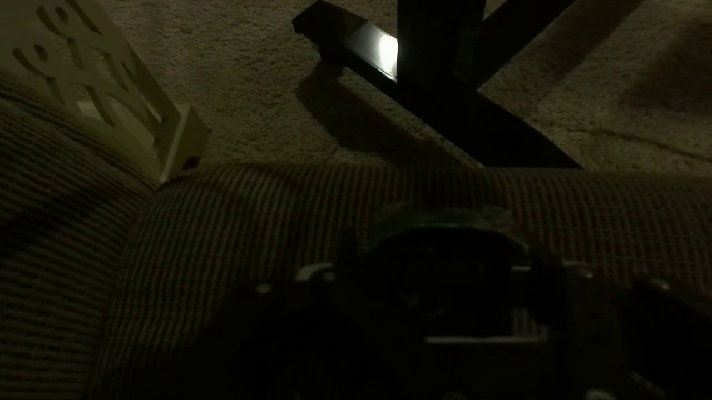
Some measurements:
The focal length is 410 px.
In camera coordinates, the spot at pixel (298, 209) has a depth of 0.249 m.
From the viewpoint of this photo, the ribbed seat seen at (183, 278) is 0.236 m away.
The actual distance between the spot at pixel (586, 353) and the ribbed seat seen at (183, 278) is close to 0.214 m.
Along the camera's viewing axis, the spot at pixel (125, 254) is 0.251 m out.
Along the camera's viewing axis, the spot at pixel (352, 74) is 0.859 m out.
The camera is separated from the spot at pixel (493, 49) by 0.723 m.
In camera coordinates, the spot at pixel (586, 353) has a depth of 0.082 m.
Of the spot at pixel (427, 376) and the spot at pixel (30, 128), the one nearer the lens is the spot at pixel (427, 376).
